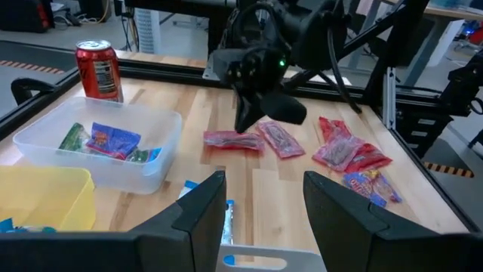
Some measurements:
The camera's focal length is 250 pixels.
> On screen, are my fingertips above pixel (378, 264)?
yes
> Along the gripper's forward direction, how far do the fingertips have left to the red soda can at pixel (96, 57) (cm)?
34.8
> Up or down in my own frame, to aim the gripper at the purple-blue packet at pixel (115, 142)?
down
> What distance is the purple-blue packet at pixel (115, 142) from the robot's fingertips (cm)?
33.9
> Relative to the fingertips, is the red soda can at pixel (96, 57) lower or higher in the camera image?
higher
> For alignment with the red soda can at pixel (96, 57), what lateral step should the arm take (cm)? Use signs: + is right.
-26.8
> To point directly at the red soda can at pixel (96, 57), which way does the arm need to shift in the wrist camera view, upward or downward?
up
